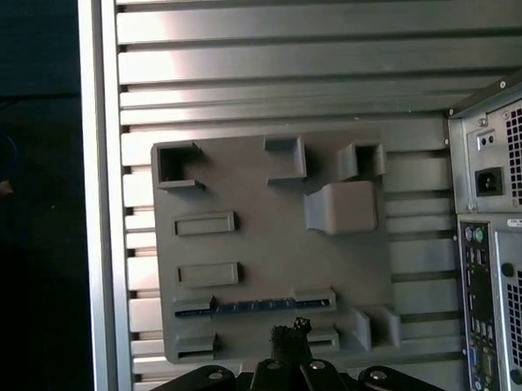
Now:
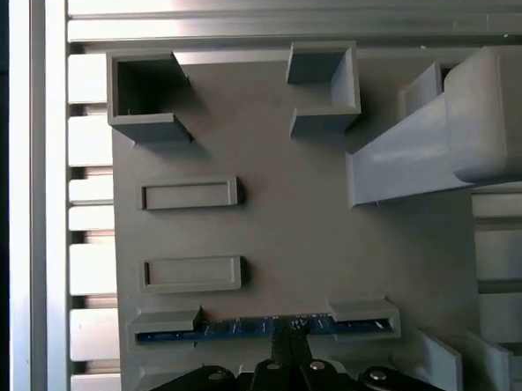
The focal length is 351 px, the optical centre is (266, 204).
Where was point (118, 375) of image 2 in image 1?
[162, 340]
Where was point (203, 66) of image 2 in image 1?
[209, 140]
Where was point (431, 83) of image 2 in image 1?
[350, 157]
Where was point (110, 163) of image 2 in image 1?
[151, 204]
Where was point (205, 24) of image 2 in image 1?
[209, 110]
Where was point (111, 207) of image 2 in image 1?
[153, 233]
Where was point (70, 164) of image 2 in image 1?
[125, 205]
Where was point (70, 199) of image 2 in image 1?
[126, 228]
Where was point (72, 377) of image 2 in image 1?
[132, 342]
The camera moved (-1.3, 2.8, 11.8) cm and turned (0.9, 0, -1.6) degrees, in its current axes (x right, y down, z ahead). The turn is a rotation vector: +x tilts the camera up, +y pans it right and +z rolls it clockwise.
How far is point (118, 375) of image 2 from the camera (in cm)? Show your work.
Match in image 1: (162, 340)
Lens distortion: small
Without the rotation = (162, 340) rotated by (-0.9, 0, 1.6) degrees = (157, 343)
Shift in x = 157 − 118 = 39 px
Pixels from centre = 157 − 266 = -109 px
Depth = (focal length × move right − pixels from centre × move ahead) / shift = (351 × (-1.3) − (-109) × 11.8) / 39 = (-456.3 − (-1286.2)) / 39 = 829.9 / 39 = 21.3 cm
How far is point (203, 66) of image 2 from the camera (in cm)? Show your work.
Match in image 1: (209, 140)
Lens distortion: small
Without the rotation = (209, 140) rotated by (-0.9, 0, 1.6) degrees = (211, 144)
Shift in y = 144 − 66 = 78 px
Pixels from centre = 144 − 204 = -60 px
Depth = (focal length × move down − pixels from centre × move ahead) / shift = (351 × 2.8 − (-60) × 11.8) / 78 = (982.8 − (-708)) / 78 = 1690.8 / 78 = 21.7 cm
